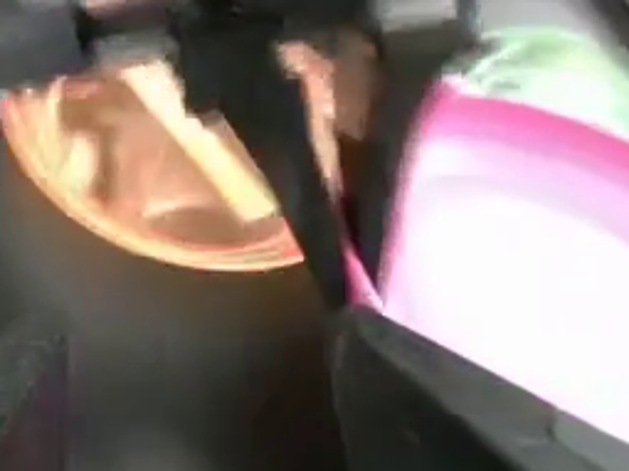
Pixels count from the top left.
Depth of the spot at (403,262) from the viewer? The camera sees the spot at (403,262) at a depth of 26.0 centimetres.
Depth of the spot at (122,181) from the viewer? The camera sees the spot at (122,181) at a depth of 30.5 centimetres.
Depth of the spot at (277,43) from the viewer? The camera sees the spot at (277,43) at a depth of 20.0 centimetres.
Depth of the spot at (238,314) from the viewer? The camera sees the spot at (238,314) at a depth of 28.9 centimetres.
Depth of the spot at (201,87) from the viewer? The camera sees the spot at (201,87) at a depth of 20.0 centimetres.
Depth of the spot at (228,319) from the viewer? The camera sees the spot at (228,319) at a depth of 28.6 centimetres.
